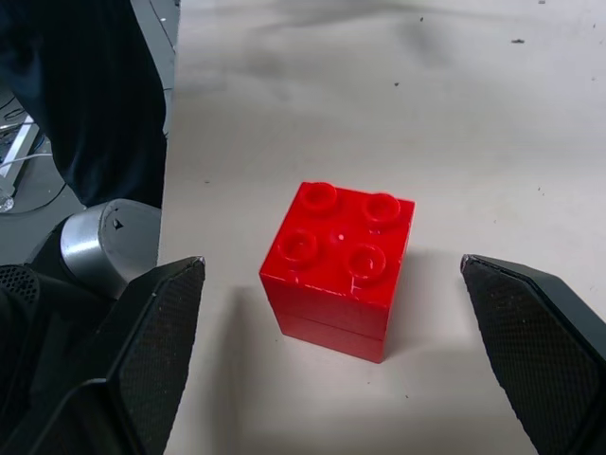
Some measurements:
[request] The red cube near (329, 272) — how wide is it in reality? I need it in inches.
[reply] 1.2 inches
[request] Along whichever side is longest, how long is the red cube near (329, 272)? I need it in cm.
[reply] 4.3 centimetres
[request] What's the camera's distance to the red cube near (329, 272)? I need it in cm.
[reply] 8.3 centimetres
